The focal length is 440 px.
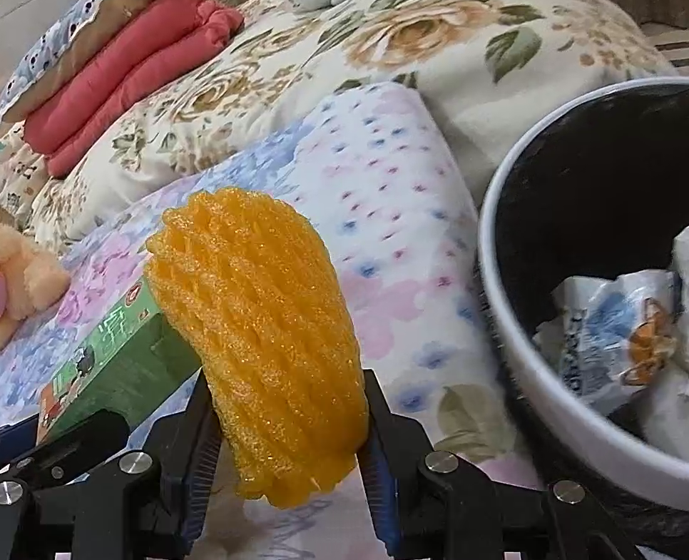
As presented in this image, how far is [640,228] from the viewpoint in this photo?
0.220 m

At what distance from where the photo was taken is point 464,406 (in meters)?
0.160

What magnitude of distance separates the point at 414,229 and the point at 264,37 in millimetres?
621

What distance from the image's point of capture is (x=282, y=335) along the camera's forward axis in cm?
9.0

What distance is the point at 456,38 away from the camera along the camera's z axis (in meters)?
0.382

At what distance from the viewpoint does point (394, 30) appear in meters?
0.429

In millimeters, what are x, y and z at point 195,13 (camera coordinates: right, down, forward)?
(-314, -597, 810)

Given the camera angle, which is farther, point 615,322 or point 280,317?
point 615,322

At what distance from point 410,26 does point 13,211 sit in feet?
3.929

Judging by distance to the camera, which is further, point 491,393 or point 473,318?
point 473,318

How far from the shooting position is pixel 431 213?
0.248 meters

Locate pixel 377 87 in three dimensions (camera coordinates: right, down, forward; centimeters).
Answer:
(3.6, -18.6, 39.8)

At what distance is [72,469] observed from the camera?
13.2cm

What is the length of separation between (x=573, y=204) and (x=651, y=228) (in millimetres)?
75

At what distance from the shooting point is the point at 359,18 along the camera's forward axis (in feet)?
1.623

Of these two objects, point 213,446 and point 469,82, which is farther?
point 469,82

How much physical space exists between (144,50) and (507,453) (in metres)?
0.993

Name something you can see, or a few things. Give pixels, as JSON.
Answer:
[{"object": "orange foam fruit net", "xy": [259, 333]}]
